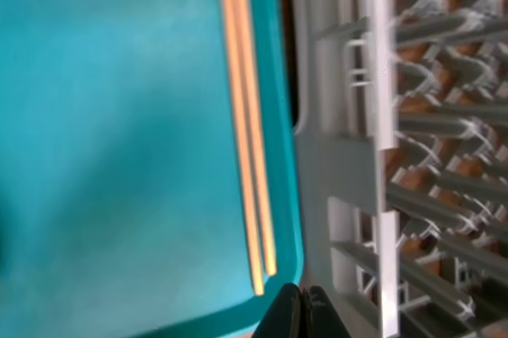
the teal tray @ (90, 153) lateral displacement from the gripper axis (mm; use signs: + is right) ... -120
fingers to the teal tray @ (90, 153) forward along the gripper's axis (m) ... 0.119
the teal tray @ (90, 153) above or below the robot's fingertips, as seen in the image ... above
